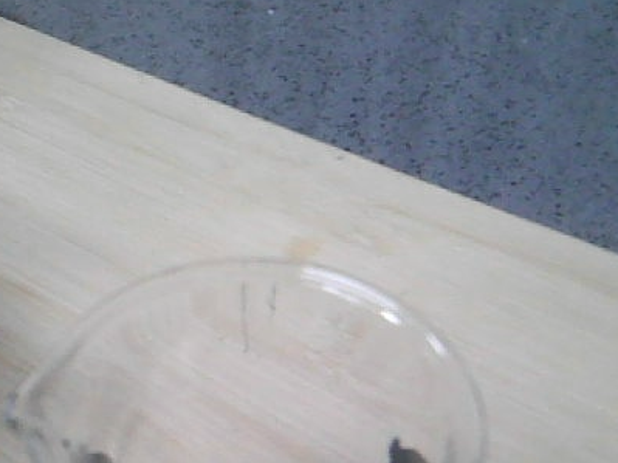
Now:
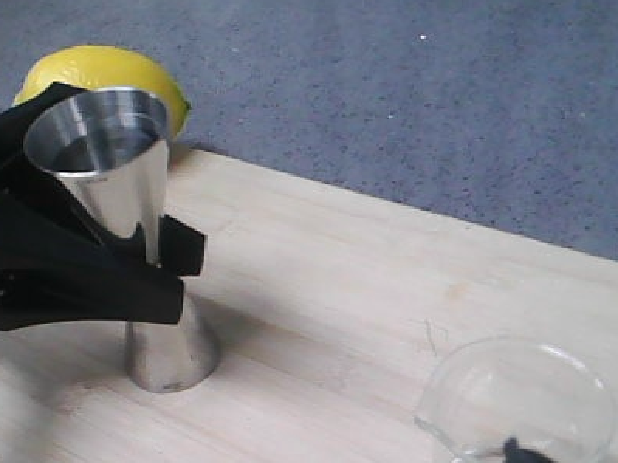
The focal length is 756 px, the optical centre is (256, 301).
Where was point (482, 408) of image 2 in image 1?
[303, 448]
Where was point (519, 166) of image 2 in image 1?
[431, 93]
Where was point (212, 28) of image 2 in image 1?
out of view
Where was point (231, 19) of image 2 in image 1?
out of view
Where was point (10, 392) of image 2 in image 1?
out of view
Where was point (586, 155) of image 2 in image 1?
[523, 90]
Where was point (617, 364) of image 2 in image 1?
[539, 394]
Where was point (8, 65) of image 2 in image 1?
out of view
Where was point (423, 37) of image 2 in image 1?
out of view
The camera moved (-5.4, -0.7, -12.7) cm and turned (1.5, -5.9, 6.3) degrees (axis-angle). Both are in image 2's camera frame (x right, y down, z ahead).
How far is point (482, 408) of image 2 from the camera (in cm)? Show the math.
Match in image 1: (303, 448)
Lens distortion: small
Corrected for the turn = (303, 448) rotated by (-1.5, 5.9, -6.3) degrees = (400, 460)
Parallax in x = 400 - 482 = -82 px
Pixels from centre = 400 - 256 = 144 px
Depth = (focal length * move right - pixels from centre * move ahead) / parallax = (756 * (-5.4) - 144 * (-12.7)) / (-82) = (-4082.4 - (-1828.8)) / (-82) = -2253.6 / (-82) = 27.5 cm
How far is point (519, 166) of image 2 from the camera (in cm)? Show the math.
Match in image 1: (431, 93)
Lens distortion: small
Corrected for the turn = (431, 93) rotated by (-1.5, 5.9, -6.3) degrees = (490, 86)
Parallax in y = 86 - 166 = -80 px
Pixels from centre = 86 - 301 = -215 px
Depth = (focal length * move down - pixels from centre * move ahead) / parallax = (756 * (-0.7) - (-215) * (-12.7)) / (-80) = (-529.2 - 2730.5) / (-80) = -3259.7 / (-80) = 40.7 cm
